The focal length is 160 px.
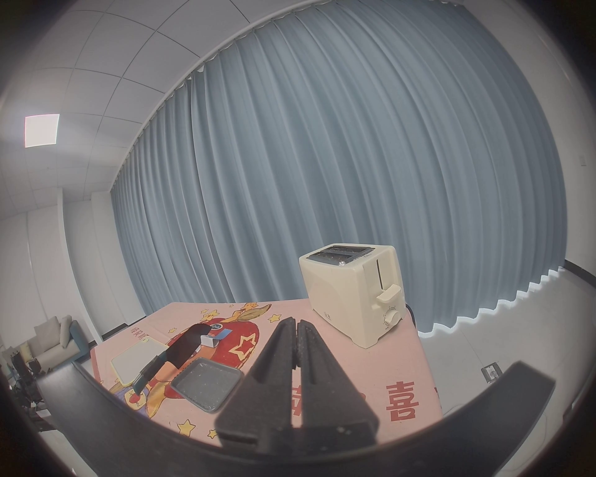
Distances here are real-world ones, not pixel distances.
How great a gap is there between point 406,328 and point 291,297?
93.3cm

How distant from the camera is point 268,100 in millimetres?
914

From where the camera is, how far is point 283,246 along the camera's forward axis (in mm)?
1056

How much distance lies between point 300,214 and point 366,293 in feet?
2.57

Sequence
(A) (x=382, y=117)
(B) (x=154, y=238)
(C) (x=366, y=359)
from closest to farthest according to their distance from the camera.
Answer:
(C) (x=366, y=359)
(A) (x=382, y=117)
(B) (x=154, y=238)

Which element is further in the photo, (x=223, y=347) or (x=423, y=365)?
(x=223, y=347)

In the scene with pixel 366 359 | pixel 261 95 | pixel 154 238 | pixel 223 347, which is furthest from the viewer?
pixel 154 238

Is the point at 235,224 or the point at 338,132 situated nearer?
the point at 338,132

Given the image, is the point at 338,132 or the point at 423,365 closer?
the point at 423,365

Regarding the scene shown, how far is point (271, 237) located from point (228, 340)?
0.75m

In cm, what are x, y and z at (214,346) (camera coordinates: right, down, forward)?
(-22.3, 28.8, 34.9)

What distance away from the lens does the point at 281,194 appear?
0.97 m

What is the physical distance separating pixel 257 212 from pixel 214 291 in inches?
34.76

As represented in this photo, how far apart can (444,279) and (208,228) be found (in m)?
1.75

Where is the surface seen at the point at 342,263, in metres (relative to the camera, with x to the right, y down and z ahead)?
(0.079, 0.045, 0.282)

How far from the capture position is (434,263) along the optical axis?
799 millimetres

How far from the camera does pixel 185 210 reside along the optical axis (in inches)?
50.46

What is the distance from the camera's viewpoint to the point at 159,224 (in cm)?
148.0

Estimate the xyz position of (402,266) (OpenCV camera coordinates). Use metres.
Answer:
(0.636, 0.173, 0.874)

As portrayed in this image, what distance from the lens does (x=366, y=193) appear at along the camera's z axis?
87.7cm

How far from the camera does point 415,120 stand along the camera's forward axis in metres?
0.66

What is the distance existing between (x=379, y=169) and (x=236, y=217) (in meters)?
0.99

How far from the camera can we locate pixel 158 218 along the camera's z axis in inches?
57.44
